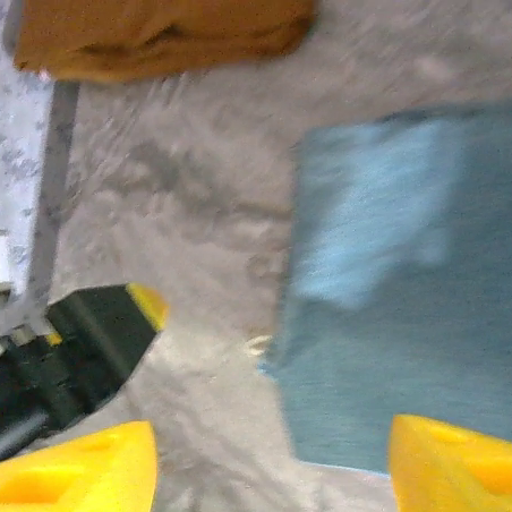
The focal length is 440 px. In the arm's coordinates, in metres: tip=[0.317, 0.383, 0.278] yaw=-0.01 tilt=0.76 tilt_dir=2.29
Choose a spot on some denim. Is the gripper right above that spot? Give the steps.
Denim: at (459, 282)
Going straight down, the gripper lands at: (457, 355)
Error right in the image ≈ 0.004 m
Error up in the image ≈ 0.045 m
Image right, in the arm's axes = (cos(yaw), sin(yaw)) = (cos(-0.01), sin(-0.01)) = (1.000, -0.010)
Image up, in the arm's axes = (-sin(yaw), cos(yaw)) = (0.010, 1.000)
Move = error right · image right + error up · image up = 0.004 · (1.000, -0.010) + 0.045 · (0.010, 1.000) = (0.004, 0.045) m
Target = tip + move = (0.317, 0.383) + (0.004, 0.045) = (0.321, 0.428) m
Distance to move = √(0.004² + 0.045²) = 0.045 m
Lined up (within 0.02 m)? 0.045 ≥ 0.02, so no
